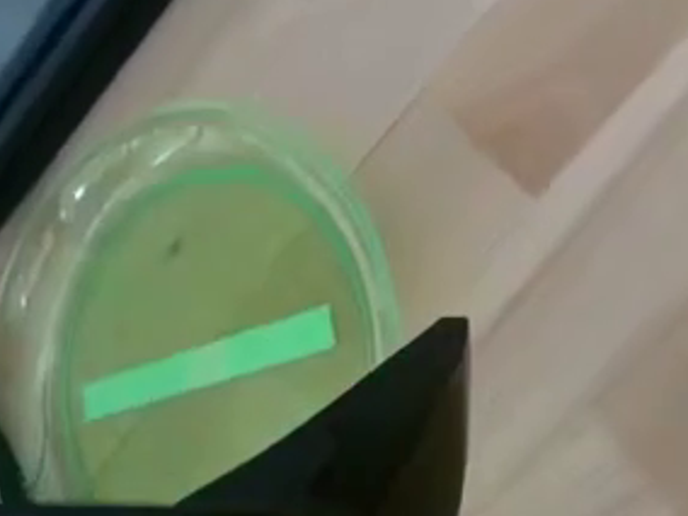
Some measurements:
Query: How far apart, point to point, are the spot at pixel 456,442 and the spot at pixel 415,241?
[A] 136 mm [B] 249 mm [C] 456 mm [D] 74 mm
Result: A
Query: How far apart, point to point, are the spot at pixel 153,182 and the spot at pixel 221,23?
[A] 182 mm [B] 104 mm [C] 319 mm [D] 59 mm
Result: D
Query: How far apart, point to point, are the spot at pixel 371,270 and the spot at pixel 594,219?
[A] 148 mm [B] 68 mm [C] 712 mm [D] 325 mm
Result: B
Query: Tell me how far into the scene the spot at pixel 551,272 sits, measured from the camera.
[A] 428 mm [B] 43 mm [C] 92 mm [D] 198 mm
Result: D
